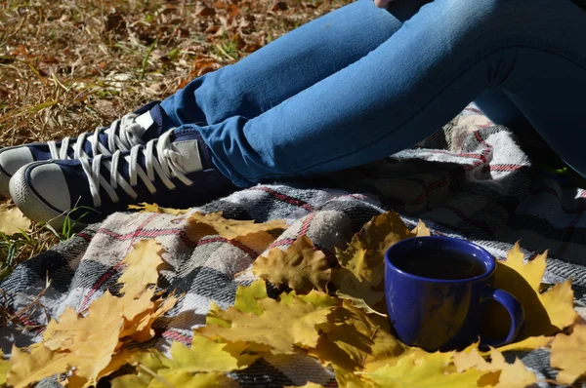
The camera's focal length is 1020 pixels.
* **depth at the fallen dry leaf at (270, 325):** 83.5 centimeters
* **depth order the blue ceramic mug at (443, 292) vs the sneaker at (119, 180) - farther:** The sneaker
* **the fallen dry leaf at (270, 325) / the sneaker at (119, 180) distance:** 37.8 centimeters
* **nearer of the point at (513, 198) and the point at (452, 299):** The point at (452, 299)
